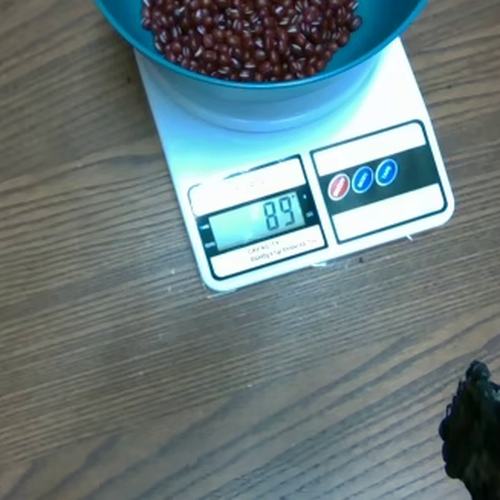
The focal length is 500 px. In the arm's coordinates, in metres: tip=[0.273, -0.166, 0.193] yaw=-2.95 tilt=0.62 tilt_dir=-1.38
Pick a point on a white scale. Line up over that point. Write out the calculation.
White scale: pixel (301, 193)
Where the gripper would land: (222, 336)
Offset right in the image ≈ 0.045 m
Offset up in the image ≈ 0.081 m
Image right, in the arm's axes = (cos(yaw), sin(yaw)) = (cos(-2.95), sin(-2.95)) = (-0.982, -0.190)
Image up, in the arm's axes = (-sin(yaw), cos(yaw)) = (0.190, -0.982)
Move = offset right * image right + offset up * image up = 0.045 * (-0.982, -0.190) + 0.081 * (0.190, -0.982) = (-0.029, -0.088) m
Goal = tip + move = (0.273, -0.166) + (-0.029, -0.088) = (0.244, -0.254) m
Length of the move = sqrt((-0.029)^2 + (-0.088)^2) = 0.093 m
Lined up before the move (within 0.02 m)? 0.093 >= 0.02, so no
